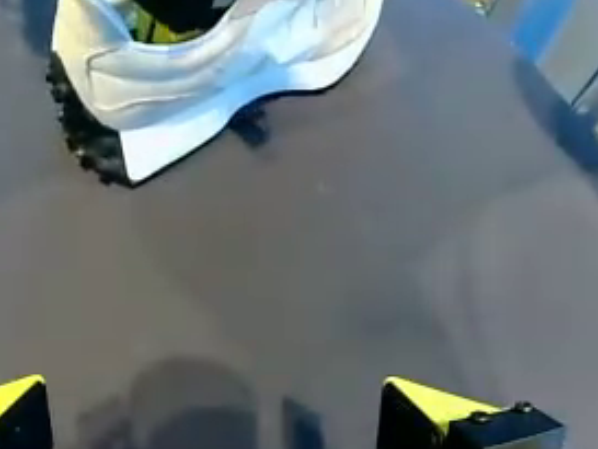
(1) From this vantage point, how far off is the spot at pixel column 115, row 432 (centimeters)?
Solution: Around 20.7 cm.
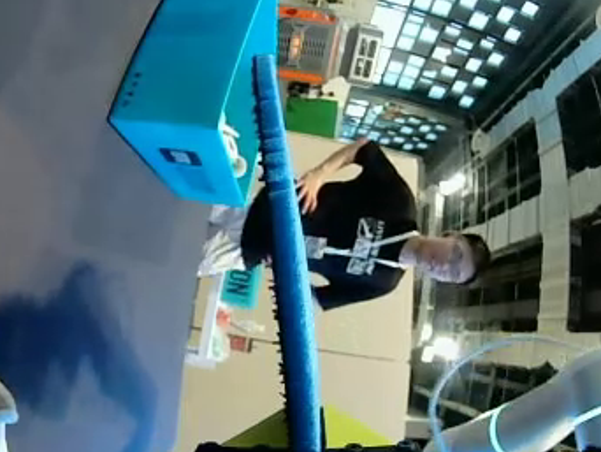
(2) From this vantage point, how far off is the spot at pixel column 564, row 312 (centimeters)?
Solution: Around 465.4 cm.
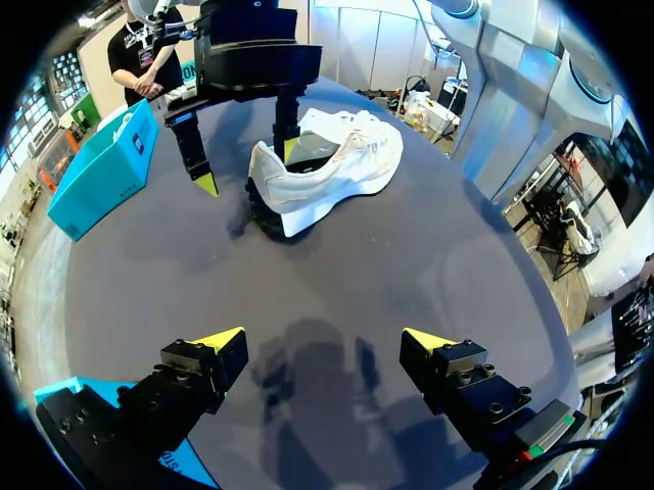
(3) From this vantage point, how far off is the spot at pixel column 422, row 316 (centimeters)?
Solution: Around 23.8 cm.
